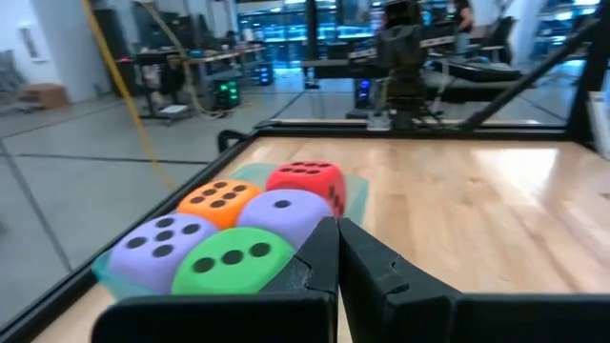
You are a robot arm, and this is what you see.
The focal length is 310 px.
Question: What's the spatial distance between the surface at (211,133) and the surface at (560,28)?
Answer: Approx. 17.1 feet

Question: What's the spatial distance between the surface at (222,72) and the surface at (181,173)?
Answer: Approx. 9.3 feet

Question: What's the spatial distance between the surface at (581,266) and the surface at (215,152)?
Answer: Approx. 10.0 feet

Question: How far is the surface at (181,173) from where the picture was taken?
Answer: Approx. 8.7 feet

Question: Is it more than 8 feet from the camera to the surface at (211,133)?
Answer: Yes

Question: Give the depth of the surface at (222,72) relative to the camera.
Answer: Approx. 16.3 feet

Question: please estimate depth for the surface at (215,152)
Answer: Approx. 10.2 feet

